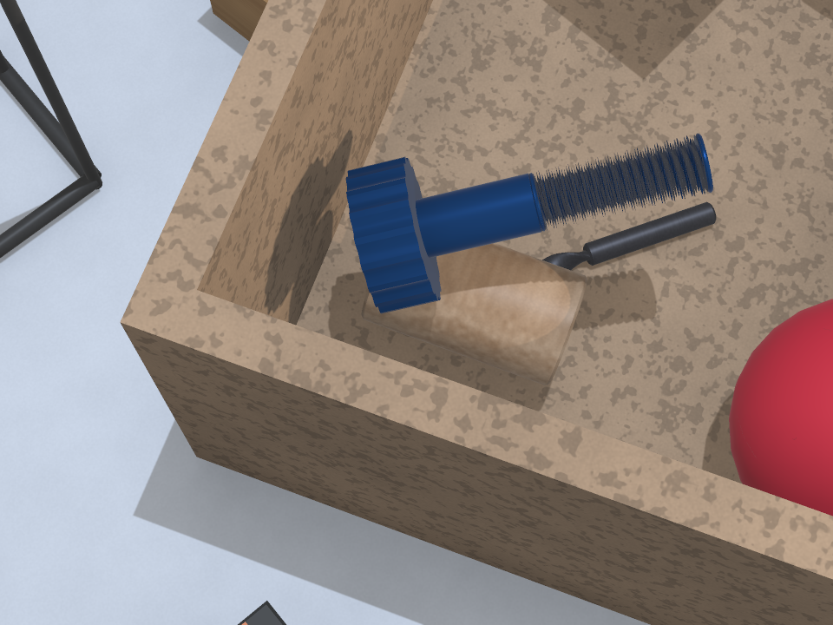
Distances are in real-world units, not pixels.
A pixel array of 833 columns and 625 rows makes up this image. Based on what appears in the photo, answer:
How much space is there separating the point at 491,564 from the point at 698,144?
0.434 ft

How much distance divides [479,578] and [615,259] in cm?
10.4

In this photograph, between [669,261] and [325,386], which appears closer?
[325,386]

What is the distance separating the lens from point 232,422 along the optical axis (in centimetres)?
38.3

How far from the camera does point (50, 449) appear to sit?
0.445m

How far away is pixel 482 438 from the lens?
1.056 ft

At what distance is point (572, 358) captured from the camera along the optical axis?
45.0 cm

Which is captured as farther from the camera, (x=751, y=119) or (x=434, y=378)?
(x=751, y=119)

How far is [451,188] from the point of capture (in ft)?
1.536

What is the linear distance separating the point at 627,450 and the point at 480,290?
0.106 metres

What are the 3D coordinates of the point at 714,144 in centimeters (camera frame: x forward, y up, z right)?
(47.3, 5.2, 9.2)

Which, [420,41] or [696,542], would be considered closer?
[696,542]

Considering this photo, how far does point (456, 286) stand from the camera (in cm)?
41.7

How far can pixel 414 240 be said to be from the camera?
0.380 m

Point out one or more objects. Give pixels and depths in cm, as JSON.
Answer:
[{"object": "cylinder", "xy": [495, 311], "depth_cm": 41.7}]

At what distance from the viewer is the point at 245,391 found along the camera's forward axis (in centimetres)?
34.7

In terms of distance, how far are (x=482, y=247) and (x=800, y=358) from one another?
0.092 meters

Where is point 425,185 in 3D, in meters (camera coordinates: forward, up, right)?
(0.469, 0.039, 0.003)
